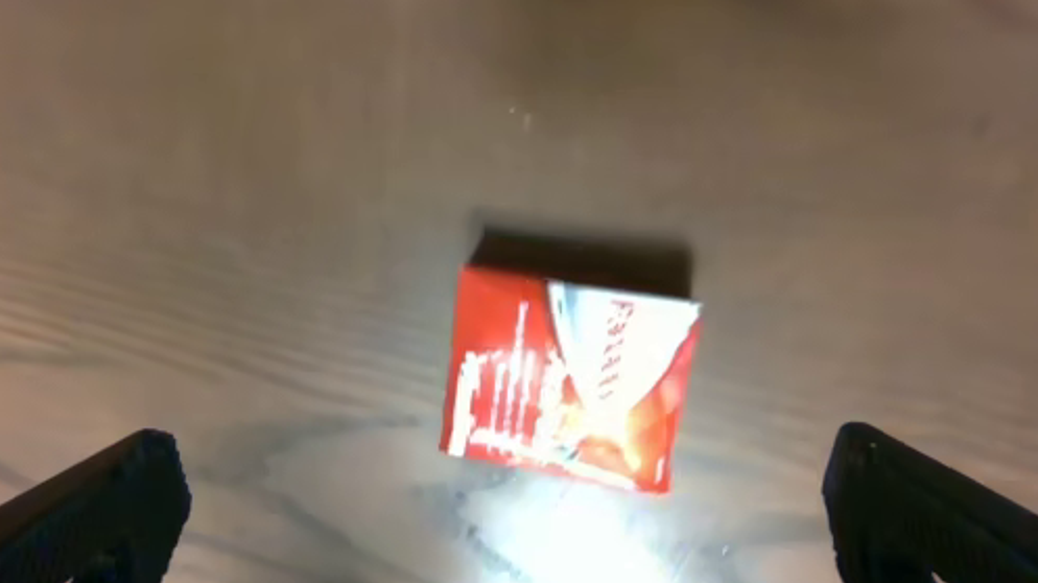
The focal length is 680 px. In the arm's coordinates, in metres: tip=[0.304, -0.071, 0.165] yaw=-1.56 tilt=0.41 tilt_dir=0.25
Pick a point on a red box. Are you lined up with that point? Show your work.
Red box: pixel (573, 354)
Going straight down, the gripper lands at: (526, 294)
Offset right in the image ≈ 0.017 m
Offset up in the image ≈ -0.021 m
Image right, in the arm's axes = (cos(yaw), sin(yaw)) = (cos(-1.56), sin(-1.56)) = (0.011, -1.000)
Image up, in the arm's axes = (-sin(yaw), cos(yaw)) = (1.000, 0.011)
Move = offset right × image right + offset up × image up = 0.017 × (0.011, -1.000) + (-0.021) × (1.000, 0.011) = (-0.021, -0.017) m
Goal = tip + move = (0.304, -0.071) + (-0.021, -0.017) = (0.283, -0.088) m
Length of the move = √((-0.021)² + (-0.017)²) = 0.027 m
Lined up (within 0.02 m)? 0.027 ≥ 0.02, so no
